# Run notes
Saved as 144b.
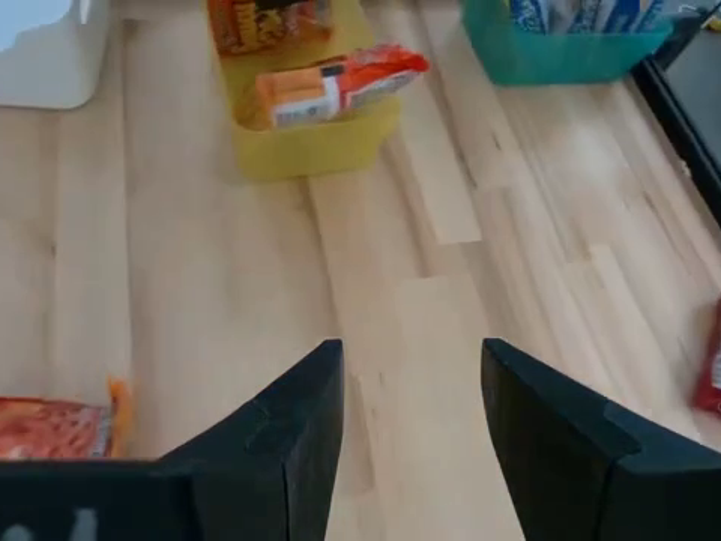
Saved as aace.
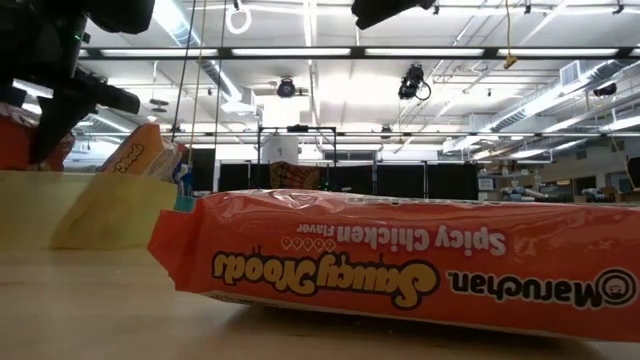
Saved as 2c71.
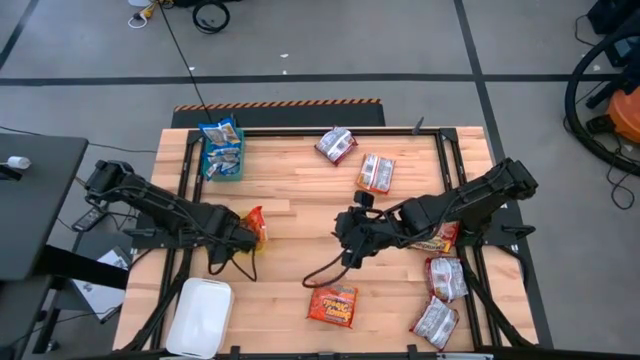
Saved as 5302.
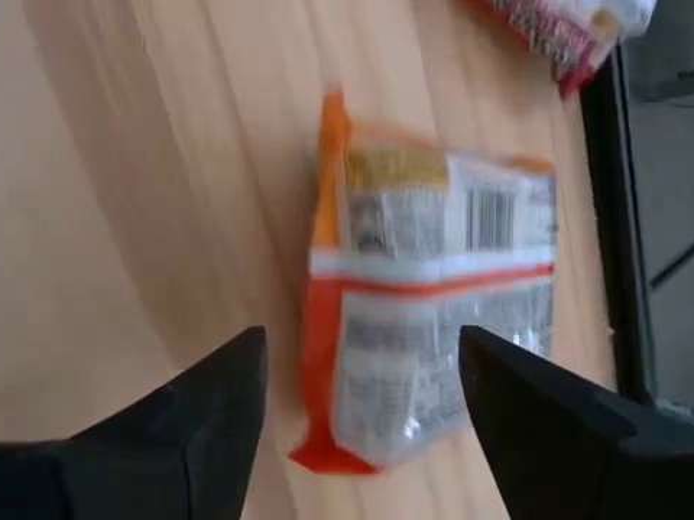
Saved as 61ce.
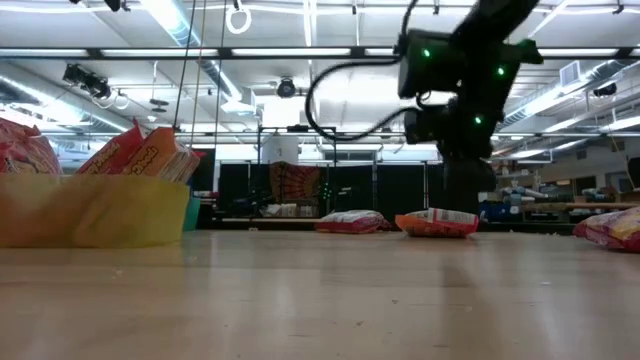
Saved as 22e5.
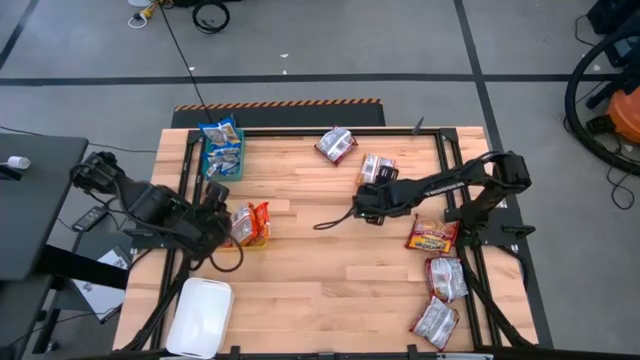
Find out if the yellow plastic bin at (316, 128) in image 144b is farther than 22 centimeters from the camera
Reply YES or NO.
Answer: YES
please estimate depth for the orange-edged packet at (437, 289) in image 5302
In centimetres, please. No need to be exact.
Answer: 14 centimeters
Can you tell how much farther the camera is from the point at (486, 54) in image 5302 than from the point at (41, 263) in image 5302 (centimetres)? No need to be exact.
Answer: 12 centimeters
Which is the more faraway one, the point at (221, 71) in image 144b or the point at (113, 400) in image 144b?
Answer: the point at (221, 71) in image 144b
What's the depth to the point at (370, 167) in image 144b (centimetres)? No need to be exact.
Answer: 42 centimeters
